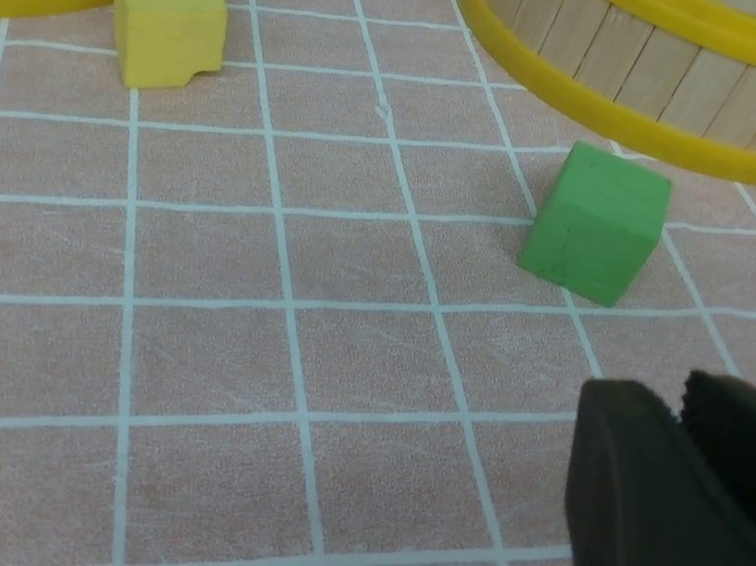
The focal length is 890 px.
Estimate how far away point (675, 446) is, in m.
0.097
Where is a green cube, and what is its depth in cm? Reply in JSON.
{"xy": [594, 237], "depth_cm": 30.3}
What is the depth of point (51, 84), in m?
0.341
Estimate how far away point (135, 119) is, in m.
0.339
